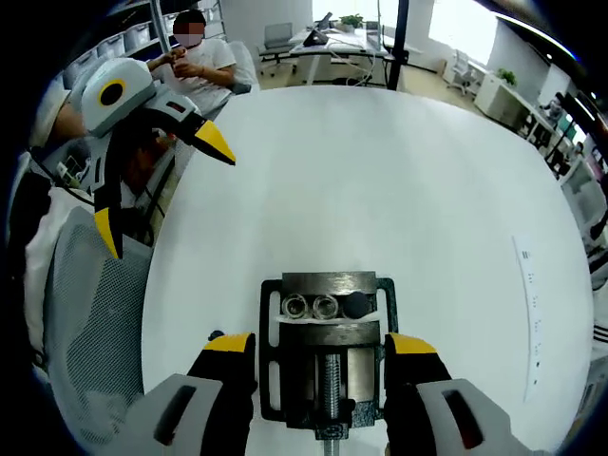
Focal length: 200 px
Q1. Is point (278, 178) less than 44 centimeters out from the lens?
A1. yes

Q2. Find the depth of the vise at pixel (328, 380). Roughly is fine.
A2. 13 centimeters from the camera.

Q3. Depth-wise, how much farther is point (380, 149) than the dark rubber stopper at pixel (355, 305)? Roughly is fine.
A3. 16 centimeters more distance.

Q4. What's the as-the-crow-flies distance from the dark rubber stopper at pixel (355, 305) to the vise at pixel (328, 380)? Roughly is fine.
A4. roughly 7 centimeters

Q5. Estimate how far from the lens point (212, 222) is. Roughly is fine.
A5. Roughly 25 centimeters.

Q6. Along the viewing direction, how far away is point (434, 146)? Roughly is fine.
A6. Somewhere near 30 centimeters.

